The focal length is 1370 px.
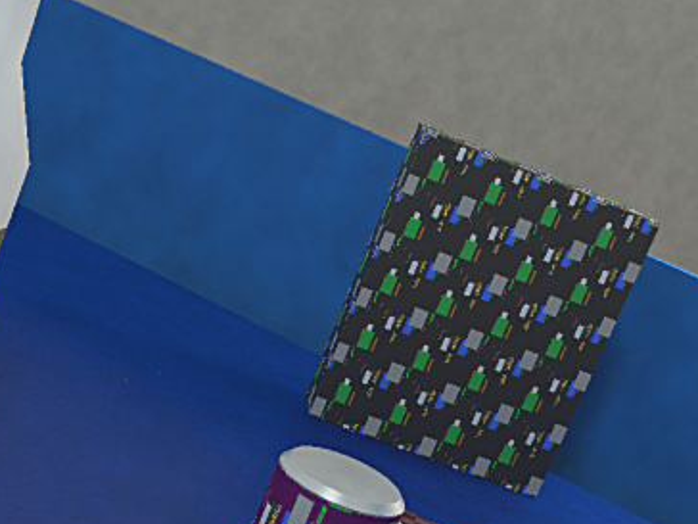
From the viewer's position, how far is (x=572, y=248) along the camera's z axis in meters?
1.157

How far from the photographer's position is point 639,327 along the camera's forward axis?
1.347 m

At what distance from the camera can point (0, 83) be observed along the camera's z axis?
0.720m

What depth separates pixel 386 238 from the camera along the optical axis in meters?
1.145

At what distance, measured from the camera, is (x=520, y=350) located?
117.3 cm

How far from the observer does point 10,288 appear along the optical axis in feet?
3.879
